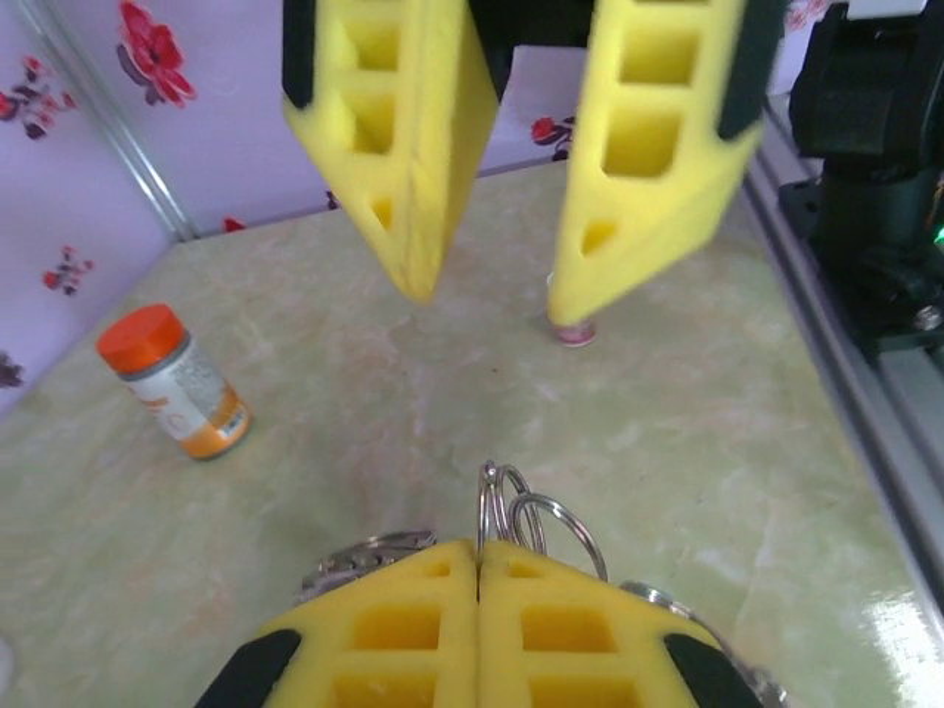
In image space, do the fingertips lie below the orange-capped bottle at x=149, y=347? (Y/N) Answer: Y.
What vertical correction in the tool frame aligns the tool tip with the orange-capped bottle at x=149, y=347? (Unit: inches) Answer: Down: 4.1 in.
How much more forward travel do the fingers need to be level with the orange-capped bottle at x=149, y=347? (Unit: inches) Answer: Approx. 9.9 in.
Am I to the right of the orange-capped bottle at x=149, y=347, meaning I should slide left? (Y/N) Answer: Y
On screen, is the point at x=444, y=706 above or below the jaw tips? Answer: Below.
